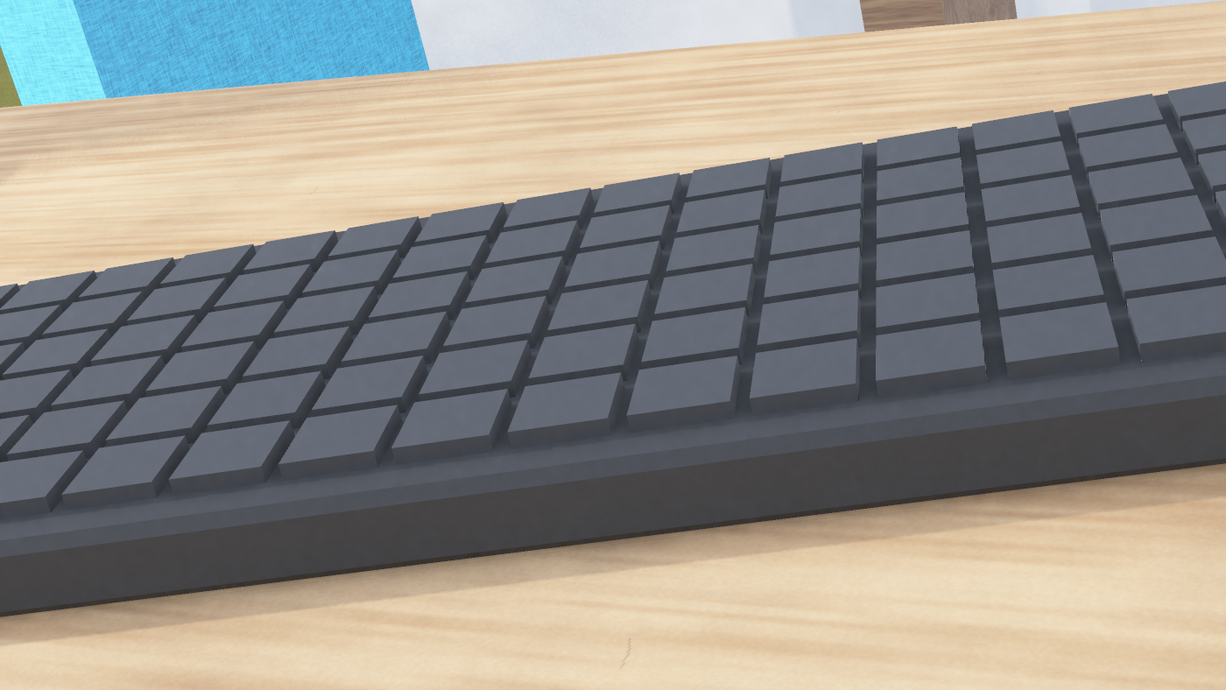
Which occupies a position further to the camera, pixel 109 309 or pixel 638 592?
pixel 109 309

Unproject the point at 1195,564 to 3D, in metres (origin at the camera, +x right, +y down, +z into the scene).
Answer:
(0.076, 0.029, 0.240)

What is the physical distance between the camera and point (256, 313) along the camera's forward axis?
35.8 centimetres

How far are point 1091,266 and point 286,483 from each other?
5.21 inches

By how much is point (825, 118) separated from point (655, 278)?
127 millimetres

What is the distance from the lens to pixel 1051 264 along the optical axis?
0.296 meters

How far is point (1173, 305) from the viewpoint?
0.273 m

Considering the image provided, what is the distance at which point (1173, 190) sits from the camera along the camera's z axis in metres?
0.313

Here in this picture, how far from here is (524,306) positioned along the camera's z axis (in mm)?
330

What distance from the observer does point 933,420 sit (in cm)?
26.4

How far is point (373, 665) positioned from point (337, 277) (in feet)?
0.400

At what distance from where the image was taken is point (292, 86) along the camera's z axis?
60.3 centimetres

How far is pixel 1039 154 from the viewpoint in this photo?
0.343 meters

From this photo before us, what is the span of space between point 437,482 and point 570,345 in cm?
4.1

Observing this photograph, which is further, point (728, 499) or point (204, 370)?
point (204, 370)

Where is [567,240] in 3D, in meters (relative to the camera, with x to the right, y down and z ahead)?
(-0.009, -0.020, 0.357)
